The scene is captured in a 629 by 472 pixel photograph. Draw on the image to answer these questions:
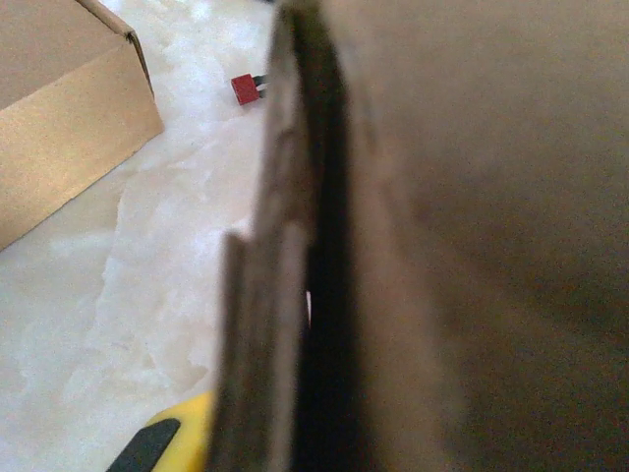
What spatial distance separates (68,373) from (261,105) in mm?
154

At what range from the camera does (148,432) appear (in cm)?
6.1

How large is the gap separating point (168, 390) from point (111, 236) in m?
0.071

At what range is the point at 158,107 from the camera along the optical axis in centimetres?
20.0

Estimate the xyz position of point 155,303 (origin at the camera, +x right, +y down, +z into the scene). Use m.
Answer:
(-0.063, 0.027, 0.160)

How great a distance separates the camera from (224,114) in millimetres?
204

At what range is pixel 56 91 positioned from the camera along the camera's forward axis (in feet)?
0.453

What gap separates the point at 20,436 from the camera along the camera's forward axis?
5.29 inches

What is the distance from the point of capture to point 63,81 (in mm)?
138

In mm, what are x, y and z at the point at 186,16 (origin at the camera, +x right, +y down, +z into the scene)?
(-73, -133, 229)

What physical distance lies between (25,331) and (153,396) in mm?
56

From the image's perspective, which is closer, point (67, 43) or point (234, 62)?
point (67, 43)

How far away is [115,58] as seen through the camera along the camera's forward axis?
0.149 metres

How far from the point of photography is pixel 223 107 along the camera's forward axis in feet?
0.675

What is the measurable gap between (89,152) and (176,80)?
69mm

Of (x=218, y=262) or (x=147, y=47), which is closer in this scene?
(x=218, y=262)

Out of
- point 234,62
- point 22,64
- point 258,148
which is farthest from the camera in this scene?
point 234,62
